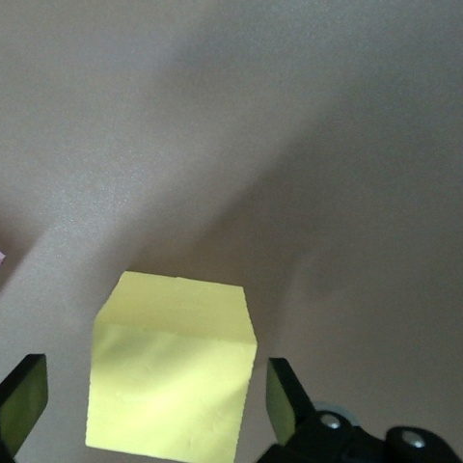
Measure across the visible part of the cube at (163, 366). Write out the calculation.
Real size ≈ 6.1 cm
Edge pixels: (92, 356), (248, 379)
Size in pixels = sqrt((248 - 92)^2 + (379 - 356)^2) = 158 px
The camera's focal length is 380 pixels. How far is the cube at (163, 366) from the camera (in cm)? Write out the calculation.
Depth = focal length * real size / size in pixels = 380 * 6.1 / 158 = 14.7 cm
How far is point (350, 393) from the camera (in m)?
0.211
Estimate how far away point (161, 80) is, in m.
0.176
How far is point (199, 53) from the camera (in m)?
0.172
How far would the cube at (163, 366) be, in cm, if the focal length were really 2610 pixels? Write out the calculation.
Depth = focal length * real size / size in pixels = 2610 * 6.1 / 158 = 100.8 cm
